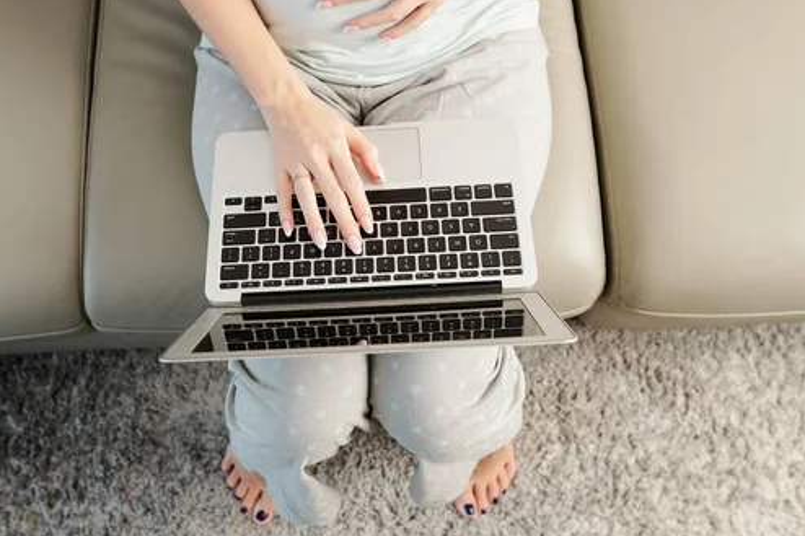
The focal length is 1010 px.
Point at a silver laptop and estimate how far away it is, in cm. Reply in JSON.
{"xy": [396, 269], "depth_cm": 100.9}
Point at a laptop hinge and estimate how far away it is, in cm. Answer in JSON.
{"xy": [372, 294], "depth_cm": 100.4}
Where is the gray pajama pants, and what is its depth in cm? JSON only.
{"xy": [383, 386], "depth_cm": 111.4}
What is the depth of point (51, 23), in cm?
123.9
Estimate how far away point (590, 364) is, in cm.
144.7
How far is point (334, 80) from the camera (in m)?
1.14
